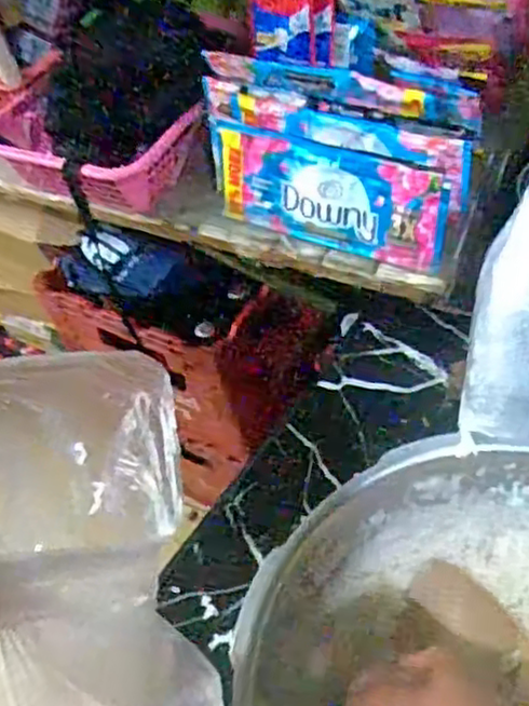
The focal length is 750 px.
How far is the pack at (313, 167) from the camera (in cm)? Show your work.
Edge pixels: (209, 138), (464, 202)
Real size ≈ 25.0 cm
Apparent size = sqrt((464 - 209)^2 + (202 - 138)^2) = 263 px
Depth = focal length * real size / apparent size = 750 * 25.0 / 263 = 71.3 cm
